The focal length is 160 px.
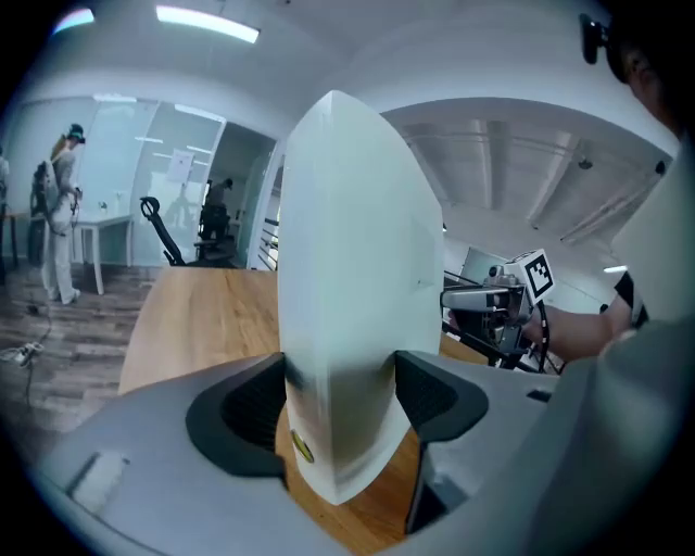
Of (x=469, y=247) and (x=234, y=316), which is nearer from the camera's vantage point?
(x=234, y=316)

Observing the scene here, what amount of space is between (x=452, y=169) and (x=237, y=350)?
5.130 metres

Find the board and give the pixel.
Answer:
(349, 272)

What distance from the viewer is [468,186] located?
3690mm

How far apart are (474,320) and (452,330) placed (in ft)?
2.190

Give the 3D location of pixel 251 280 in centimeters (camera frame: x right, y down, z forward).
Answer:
(-39.9, 2.6, 64.3)

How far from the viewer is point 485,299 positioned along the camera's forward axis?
19.0 centimetres

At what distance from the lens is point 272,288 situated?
641 mm

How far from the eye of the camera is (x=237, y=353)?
0.296 m

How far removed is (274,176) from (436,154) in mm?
3556

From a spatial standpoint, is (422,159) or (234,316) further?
(422,159)

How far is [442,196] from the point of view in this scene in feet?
16.046

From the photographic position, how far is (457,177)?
3.536m

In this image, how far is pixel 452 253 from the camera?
5500 millimetres

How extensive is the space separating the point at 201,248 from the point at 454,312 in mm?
2047

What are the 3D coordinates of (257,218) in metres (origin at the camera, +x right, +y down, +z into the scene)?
(-1.484, -0.955, 2.520)

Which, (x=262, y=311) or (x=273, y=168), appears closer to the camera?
(x=262, y=311)

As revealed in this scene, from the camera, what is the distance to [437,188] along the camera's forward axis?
4534mm
